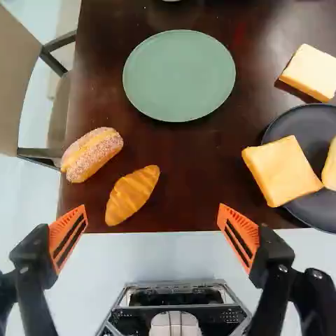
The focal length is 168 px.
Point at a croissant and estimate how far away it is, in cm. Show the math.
Position in the image: (132, 196)
Edges: (104, 218), (157, 166)
Size in pixels = sqrt((157 - 104)^2 + (218 - 166)^2) = 74 px
Physical size: about 13.6 cm
Depth = focal length * physical size / size in pixels = 168 * 13.6 / 74 = 30.9 cm
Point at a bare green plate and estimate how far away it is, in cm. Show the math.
Position in the image: (178, 76)
Edges: (122, 76), (235, 76)
Size in pixels = 235 - 122 = 113 px
Physical size: about 25.4 cm
Depth = focal length * physical size / size in pixels = 168 * 25.4 / 113 = 37.8 cm
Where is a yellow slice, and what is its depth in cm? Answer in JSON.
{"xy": [281, 171], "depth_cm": 29.1}
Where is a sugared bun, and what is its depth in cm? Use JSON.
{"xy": [91, 154], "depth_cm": 31.0}
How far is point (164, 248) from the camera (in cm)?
98.7
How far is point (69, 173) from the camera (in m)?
0.317
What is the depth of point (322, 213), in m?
0.294
